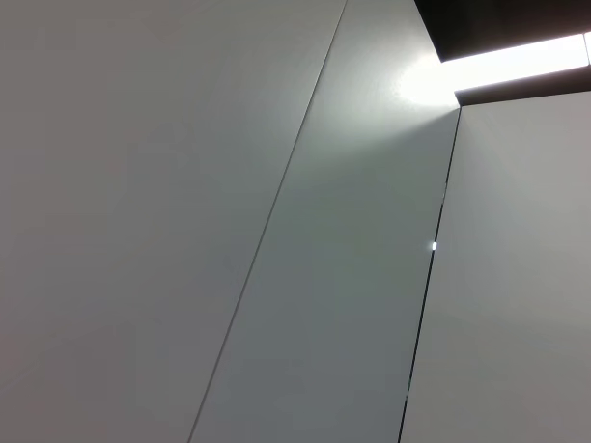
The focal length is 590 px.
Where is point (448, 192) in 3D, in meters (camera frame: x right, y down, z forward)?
(0.265, -0.050, 1.026)

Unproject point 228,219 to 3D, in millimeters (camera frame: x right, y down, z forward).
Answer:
(-61, -2, 536)

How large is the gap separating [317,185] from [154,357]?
0.949 feet

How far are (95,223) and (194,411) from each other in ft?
0.603

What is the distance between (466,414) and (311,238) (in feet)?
1.118

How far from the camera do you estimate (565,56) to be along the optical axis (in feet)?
9.206

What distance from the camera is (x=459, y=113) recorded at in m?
1.123

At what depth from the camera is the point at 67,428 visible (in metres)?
0.394

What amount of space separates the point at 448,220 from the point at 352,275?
0.326m

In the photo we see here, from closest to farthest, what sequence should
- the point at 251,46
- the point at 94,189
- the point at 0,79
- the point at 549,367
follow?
1. the point at 0,79
2. the point at 94,189
3. the point at 251,46
4. the point at 549,367

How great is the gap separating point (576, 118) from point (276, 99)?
0.609 m

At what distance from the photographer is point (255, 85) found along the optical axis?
22.75 inches

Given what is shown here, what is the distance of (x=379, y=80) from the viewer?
0.814 metres

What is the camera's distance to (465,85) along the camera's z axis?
125.19 inches

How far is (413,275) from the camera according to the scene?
89.4cm

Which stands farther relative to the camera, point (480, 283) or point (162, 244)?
point (480, 283)

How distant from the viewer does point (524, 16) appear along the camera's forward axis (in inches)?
103.72

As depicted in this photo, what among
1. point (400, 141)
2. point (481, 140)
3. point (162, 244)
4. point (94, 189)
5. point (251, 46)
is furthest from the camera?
point (481, 140)

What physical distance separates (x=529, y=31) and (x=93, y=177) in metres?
2.730

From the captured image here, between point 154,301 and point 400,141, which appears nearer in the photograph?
point 154,301

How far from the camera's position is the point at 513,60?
9.540ft

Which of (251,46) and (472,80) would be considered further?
(472,80)

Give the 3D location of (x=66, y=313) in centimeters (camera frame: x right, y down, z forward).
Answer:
(-15.4, 6.2, 39.6)
